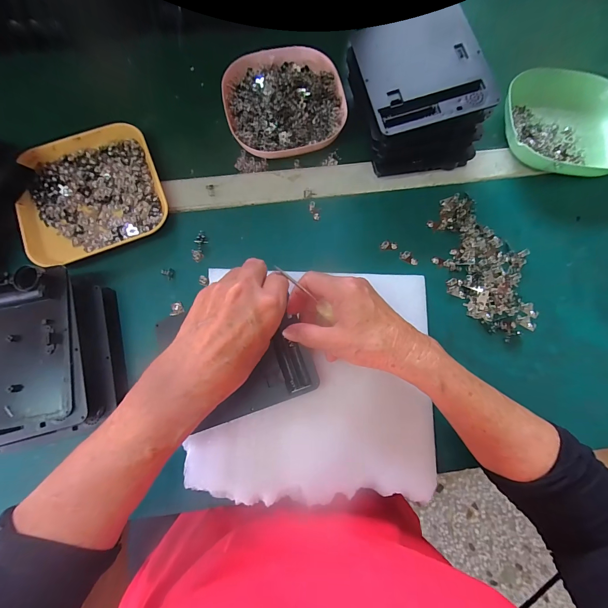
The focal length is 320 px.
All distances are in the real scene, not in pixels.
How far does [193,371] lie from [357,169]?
0.932 ft

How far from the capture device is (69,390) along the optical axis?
10.65 inches

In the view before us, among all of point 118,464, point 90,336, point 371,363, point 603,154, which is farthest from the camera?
point 603,154

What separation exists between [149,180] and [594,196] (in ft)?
1.653

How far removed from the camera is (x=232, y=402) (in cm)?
29.5

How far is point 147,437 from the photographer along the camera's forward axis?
207 millimetres

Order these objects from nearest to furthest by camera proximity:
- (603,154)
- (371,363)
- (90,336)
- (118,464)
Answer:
(118,464), (371,363), (90,336), (603,154)

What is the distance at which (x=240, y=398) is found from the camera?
29.5 centimetres

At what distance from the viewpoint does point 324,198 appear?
0.359 meters

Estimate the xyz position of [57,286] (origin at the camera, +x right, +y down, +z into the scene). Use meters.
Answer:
(-0.219, -0.016, 0.284)

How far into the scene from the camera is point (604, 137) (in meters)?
0.370

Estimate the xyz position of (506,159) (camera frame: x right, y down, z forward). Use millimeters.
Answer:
(235, -168, 370)

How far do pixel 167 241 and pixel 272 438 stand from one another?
0.756 feet

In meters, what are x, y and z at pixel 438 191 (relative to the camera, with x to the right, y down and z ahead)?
(0.155, -0.129, 0.367)

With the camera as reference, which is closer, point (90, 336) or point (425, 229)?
point (90, 336)

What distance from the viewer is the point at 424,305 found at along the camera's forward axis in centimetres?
32.9

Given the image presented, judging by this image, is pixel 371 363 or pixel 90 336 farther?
pixel 90 336

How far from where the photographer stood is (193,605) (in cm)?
20.9

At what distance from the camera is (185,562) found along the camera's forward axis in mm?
291

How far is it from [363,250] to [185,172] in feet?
0.731

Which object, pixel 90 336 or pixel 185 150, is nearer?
pixel 90 336

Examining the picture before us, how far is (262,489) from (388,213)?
1.019 ft

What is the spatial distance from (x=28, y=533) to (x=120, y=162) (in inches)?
13.41
